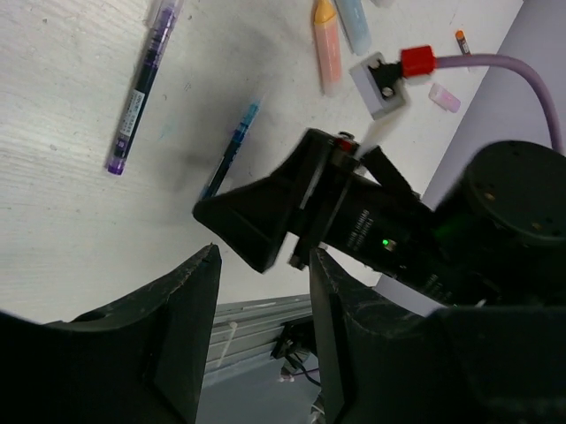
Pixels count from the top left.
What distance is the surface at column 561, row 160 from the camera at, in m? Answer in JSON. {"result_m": 0.165}
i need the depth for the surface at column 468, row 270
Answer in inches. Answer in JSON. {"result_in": 7.6}
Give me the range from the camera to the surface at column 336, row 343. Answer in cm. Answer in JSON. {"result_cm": 8.5}
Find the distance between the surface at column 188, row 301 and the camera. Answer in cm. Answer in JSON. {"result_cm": 10.1}
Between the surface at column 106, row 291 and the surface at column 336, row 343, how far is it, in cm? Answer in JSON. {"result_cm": 25.2}
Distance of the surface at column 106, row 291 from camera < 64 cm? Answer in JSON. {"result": true}
